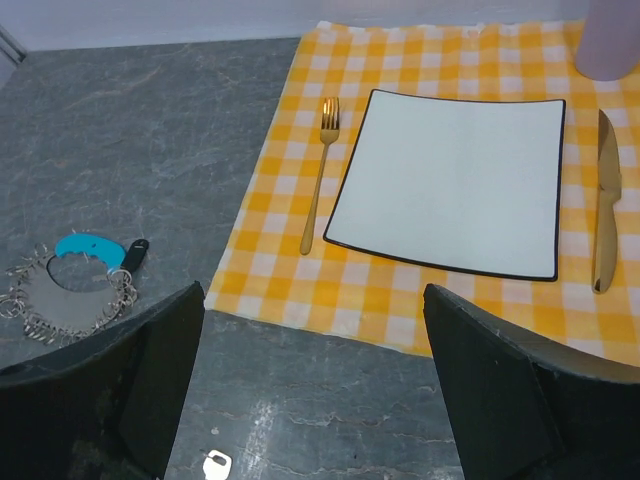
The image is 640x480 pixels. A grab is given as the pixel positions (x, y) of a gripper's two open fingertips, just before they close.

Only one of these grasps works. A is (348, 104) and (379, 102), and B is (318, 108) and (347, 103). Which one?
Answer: B

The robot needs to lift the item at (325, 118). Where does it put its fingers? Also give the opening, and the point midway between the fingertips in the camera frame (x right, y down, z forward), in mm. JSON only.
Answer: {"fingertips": [[313, 119], [347, 114]], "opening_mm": 45, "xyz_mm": [16, -158, 499]}

